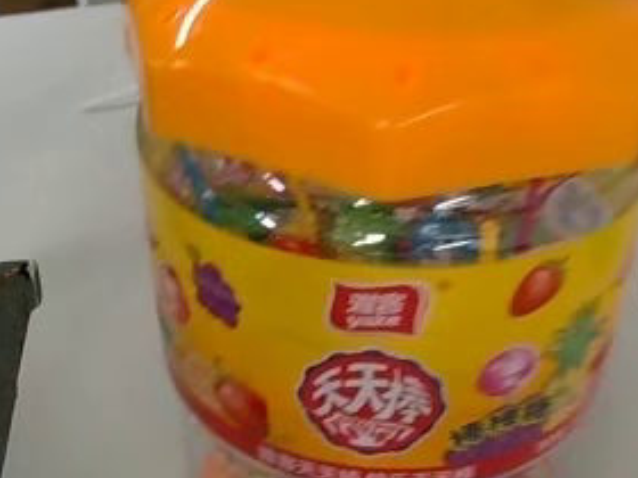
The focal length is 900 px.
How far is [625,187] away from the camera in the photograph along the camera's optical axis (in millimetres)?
208

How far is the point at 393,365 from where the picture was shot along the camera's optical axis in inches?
8.58

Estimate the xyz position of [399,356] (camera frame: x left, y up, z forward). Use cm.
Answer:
(-1.9, -2.8, 21.6)

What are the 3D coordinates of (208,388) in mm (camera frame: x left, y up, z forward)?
(31, -42, 252)

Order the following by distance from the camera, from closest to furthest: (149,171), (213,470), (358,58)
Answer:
(358,58) < (149,171) < (213,470)

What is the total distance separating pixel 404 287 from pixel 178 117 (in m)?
0.065

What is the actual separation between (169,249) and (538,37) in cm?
10.9

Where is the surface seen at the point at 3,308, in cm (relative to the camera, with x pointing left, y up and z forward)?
(3.2, -0.7, 9.1)

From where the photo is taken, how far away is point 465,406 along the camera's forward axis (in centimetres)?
22.7

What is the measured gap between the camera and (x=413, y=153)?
18.3cm

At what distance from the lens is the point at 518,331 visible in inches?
8.51

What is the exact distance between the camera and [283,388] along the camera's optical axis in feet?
0.759

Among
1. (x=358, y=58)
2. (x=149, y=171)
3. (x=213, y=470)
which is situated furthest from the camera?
(x=213, y=470)

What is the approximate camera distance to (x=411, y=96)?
0.179m

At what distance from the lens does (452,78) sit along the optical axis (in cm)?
18.0

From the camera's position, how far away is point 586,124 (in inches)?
7.47

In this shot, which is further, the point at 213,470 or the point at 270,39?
the point at 213,470

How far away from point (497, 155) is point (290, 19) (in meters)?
0.052

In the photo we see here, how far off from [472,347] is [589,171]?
0.050 metres

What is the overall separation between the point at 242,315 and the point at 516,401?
0.074 m

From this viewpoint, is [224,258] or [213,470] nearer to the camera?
[224,258]

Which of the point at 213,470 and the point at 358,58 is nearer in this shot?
the point at 358,58

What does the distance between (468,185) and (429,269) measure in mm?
23
